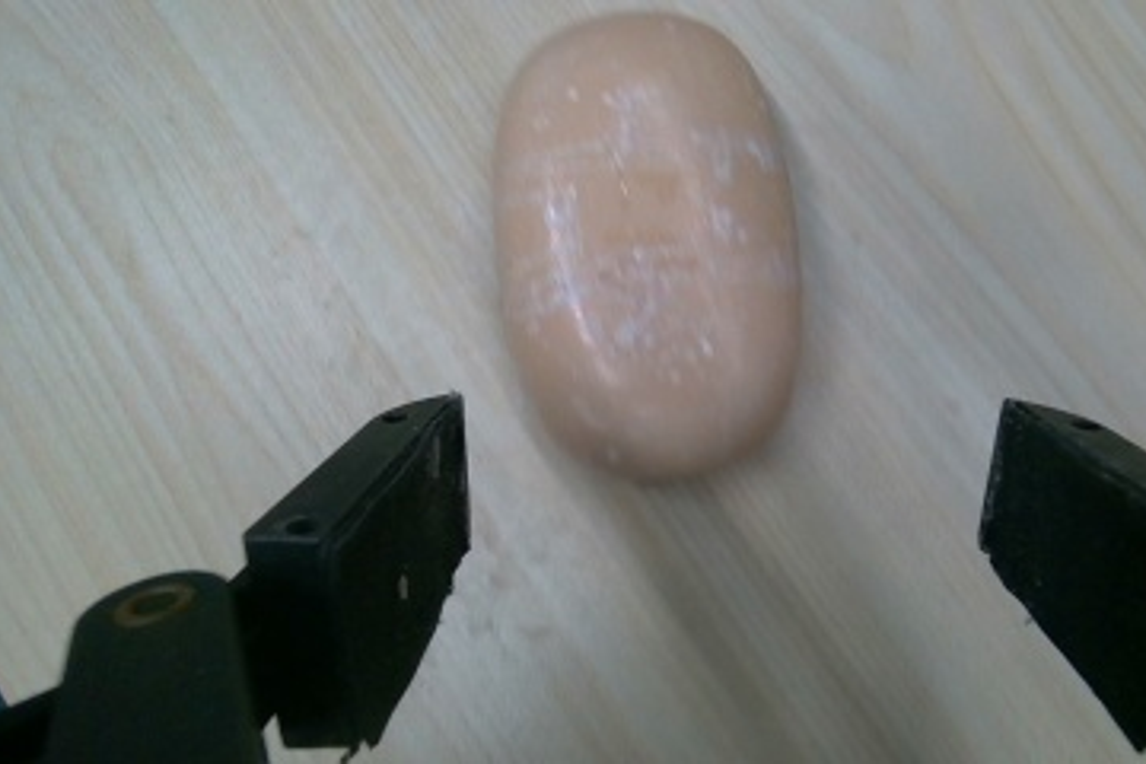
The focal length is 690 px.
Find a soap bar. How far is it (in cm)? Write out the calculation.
Location: (647, 265)
Endpoints: (497, 258), (795, 235)
Size in the image = sqrt((795 - 497)**2 + (258 - 235)**2) = 299 px
True size ~ 5.7 cm
Depth = focal length * true size / size in the image = 690 * 5.7 / 299 = 13.2 cm
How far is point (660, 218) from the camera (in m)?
0.125
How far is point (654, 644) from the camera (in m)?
0.146
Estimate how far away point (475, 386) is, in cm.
15.0
